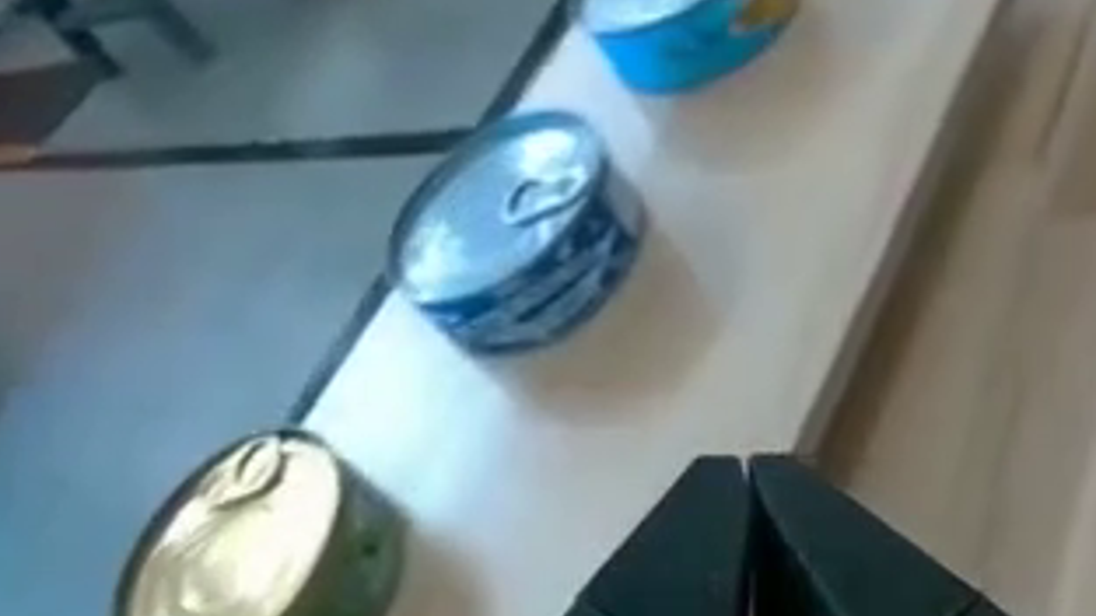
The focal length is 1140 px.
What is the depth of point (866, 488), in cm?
34.0
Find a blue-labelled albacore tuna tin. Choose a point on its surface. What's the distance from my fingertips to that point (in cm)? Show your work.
Where the fingertips would meet: pixel (756, 513), depth ≈ 11.0 cm
Blue-labelled albacore tuna tin: pixel (516, 246), depth ≈ 36.7 cm
Forward = object depth - fingertip depth = 36.7 - 11.0 = 25.7 cm
Right of the fingertips ≈ -5.4 cm
Down from the fingertips ≈ -4.1 cm
Total distance = √(forward² + right² + down²) = √(25.7² + (-5.4)² + (-4.1)²) = 26.6 cm
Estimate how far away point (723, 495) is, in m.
0.094
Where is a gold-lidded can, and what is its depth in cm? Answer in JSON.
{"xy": [267, 561], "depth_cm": 32.8}
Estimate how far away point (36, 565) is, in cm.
217.1
